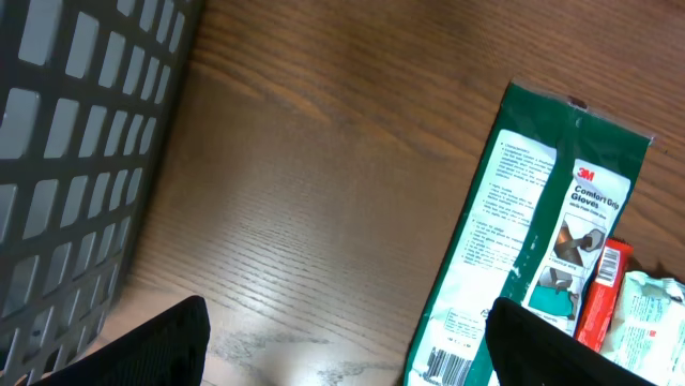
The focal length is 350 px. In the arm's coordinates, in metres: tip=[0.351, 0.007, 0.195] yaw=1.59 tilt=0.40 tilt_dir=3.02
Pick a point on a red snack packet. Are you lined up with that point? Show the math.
Red snack packet: at (605, 287)
Spot straight below the gripper: (329, 217)
Error right in the image ≈ 0.242 m
Error up in the image ≈ -0.060 m
Image right, in the arm's axes = (cos(yaw), sin(yaw)) = (cos(1.59), sin(1.59)) = (-0.019, 1.000)
Image up, in the arm's axes = (-sin(yaw), cos(yaw)) = (-1.000, -0.019)
Move = error right * image right + error up * image up = 0.242 * (-0.019, 1.000) + (-0.060) * (-1.000, -0.019) = (0.055, 0.243) m
Goal = tip + move = (0.351, 0.007) + (0.055, 0.243) = (0.406, 0.250) m
Distance to move = sqrt(0.055^2 + 0.243^2) = 0.249 m
Lined up (within 0.02 m)? 0.249 >= 0.02, so no
